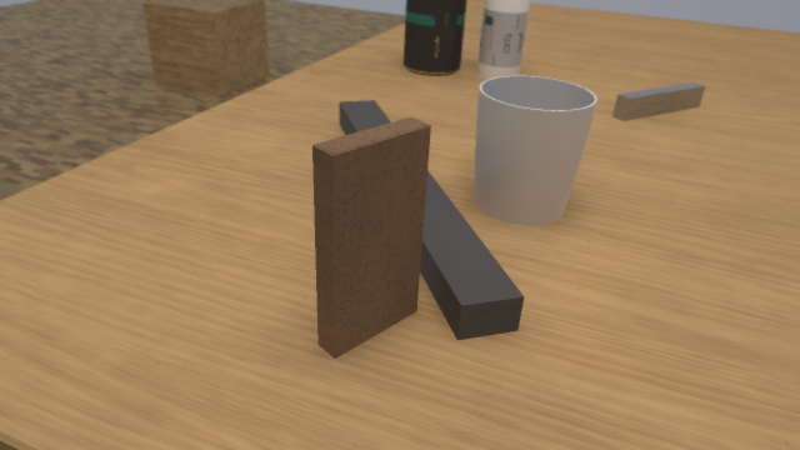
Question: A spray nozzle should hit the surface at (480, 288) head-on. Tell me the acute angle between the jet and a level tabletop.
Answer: 90°.

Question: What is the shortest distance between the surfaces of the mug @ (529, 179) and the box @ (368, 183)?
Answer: 10.3 cm.

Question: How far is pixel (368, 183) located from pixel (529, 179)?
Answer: 15.2 cm.

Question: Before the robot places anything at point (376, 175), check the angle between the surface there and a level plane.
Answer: 90°.

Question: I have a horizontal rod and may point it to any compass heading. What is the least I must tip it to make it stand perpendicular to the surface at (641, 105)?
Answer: 0°.

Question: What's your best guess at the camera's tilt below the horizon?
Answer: 30°.

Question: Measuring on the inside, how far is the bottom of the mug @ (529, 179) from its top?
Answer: 7.5 cm.

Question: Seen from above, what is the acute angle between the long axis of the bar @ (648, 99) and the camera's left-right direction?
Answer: 30°.

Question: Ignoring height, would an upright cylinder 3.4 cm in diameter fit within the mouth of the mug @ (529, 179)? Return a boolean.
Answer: True

